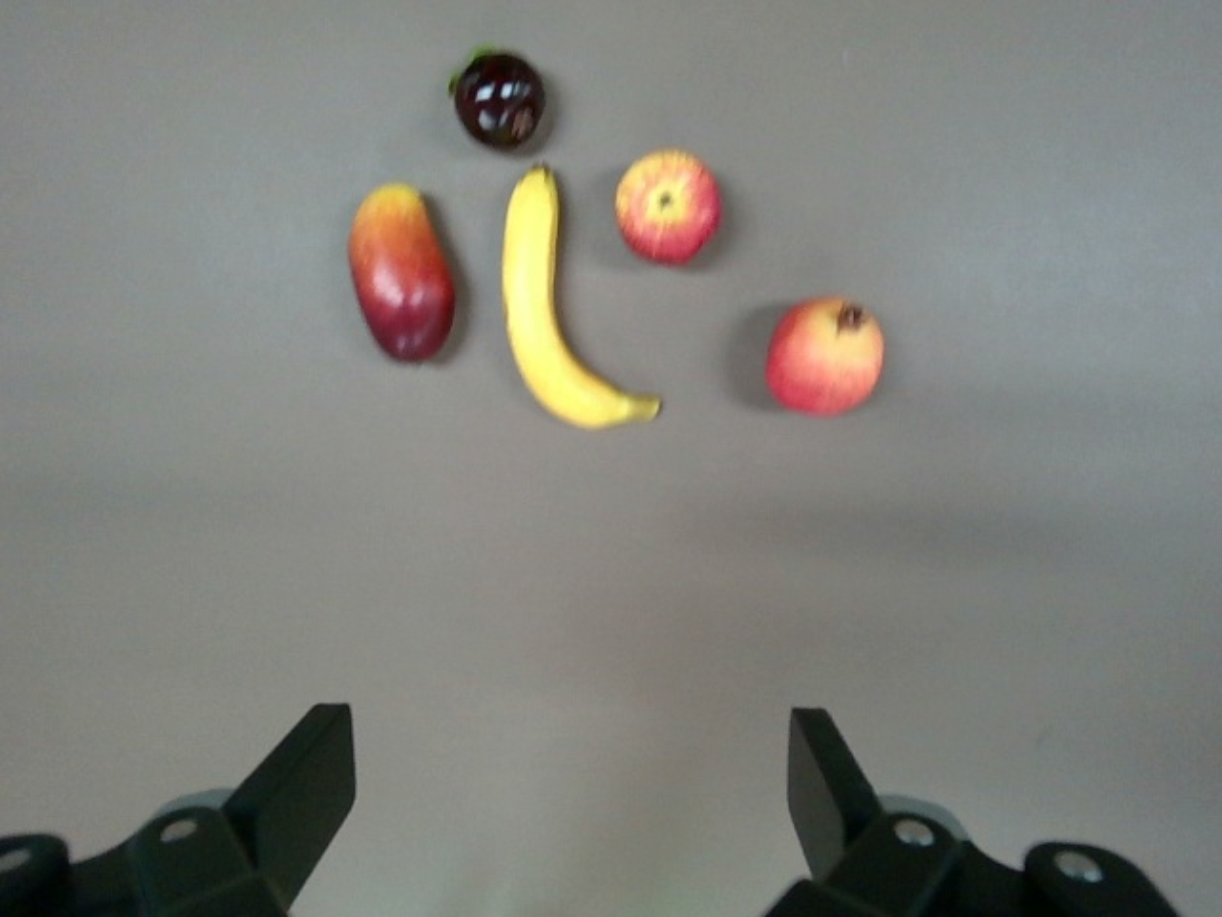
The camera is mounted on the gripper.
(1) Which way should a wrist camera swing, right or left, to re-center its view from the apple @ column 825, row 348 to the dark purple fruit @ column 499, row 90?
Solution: left
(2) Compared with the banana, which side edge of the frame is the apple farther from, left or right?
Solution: left
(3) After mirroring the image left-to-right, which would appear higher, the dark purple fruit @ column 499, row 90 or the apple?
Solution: the dark purple fruit
